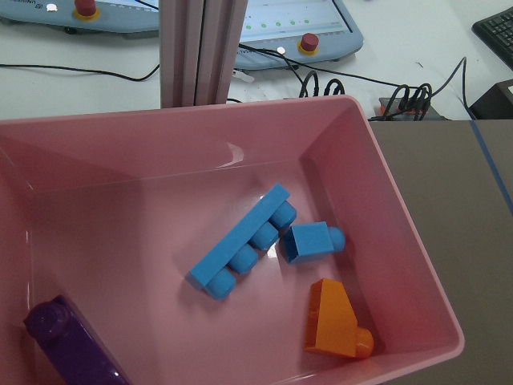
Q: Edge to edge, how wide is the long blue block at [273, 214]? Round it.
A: 3 centimeters
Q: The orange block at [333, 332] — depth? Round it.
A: Depth: 33 centimeters.
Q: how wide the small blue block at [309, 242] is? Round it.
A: Around 4 centimeters, I'd say.
